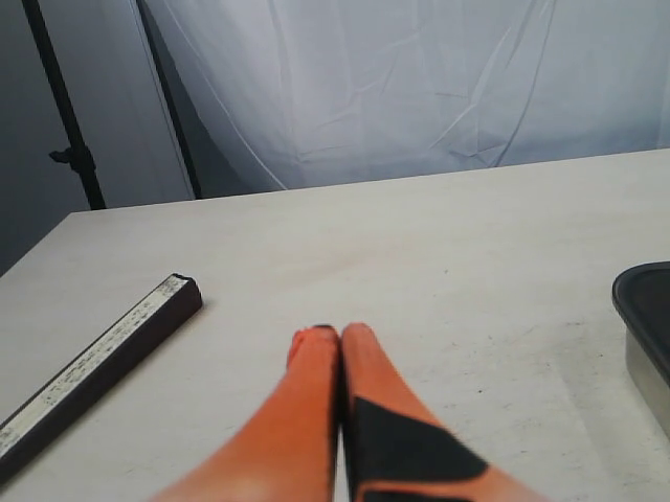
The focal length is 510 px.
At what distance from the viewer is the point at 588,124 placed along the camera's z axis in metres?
0.689

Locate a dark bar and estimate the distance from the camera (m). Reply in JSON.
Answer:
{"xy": [95, 366], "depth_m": 0.378}

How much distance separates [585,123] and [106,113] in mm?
826

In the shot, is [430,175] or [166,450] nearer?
[166,450]

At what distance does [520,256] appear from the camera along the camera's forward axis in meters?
0.478

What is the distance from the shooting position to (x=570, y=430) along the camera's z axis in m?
0.312

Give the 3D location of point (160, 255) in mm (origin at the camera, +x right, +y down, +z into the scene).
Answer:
(-190, 31, 568)

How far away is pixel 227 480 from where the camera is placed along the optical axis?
0.203 feet

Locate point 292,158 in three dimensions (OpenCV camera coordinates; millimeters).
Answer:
(-58, -98, 728)

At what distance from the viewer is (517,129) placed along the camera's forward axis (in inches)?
27.24

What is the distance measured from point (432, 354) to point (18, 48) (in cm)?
85.3

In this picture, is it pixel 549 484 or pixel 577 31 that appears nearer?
pixel 549 484

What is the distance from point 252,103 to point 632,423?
1.856 feet

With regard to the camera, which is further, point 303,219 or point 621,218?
point 303,219

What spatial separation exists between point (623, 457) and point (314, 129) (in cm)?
51.8

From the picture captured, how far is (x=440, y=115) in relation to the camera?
683 mm

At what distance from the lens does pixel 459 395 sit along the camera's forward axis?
345 millimetres

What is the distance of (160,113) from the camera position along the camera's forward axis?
0.996m
